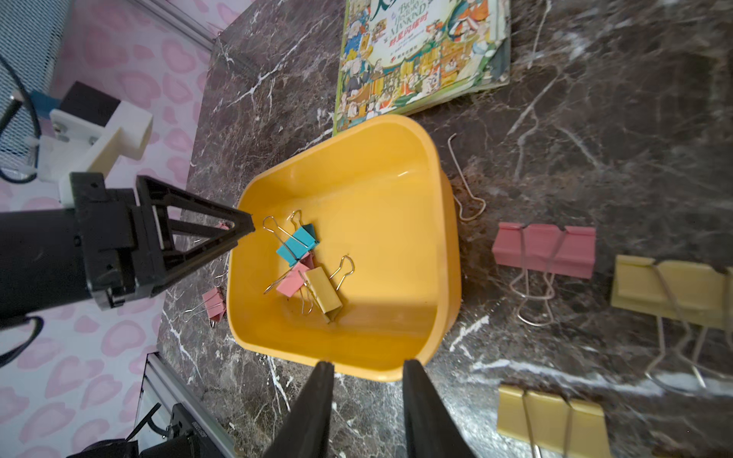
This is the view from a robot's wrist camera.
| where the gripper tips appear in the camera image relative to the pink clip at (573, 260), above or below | below |
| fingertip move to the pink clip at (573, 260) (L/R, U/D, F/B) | 116 mm right, then 10 mm up, then 59 mm forward |
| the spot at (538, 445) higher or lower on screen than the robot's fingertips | lower |
